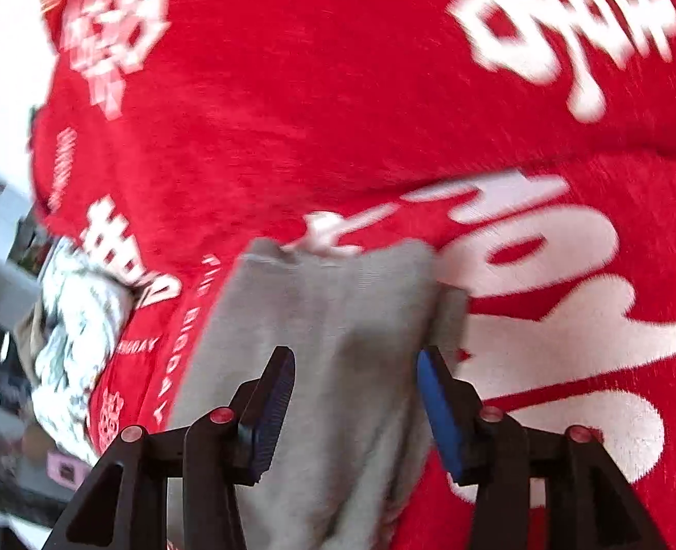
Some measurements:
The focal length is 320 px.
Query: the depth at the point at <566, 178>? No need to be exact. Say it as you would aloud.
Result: Twenty centimetres.
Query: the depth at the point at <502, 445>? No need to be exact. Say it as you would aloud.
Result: Six centimetres.
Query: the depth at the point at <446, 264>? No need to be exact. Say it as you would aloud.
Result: Twenty-three centimetres.
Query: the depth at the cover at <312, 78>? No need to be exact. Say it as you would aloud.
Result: Twenty-one centimetres.
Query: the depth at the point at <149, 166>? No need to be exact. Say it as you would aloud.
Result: Thirty-five centimetres.
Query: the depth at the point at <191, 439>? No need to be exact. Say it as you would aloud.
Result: Seven centimetres.
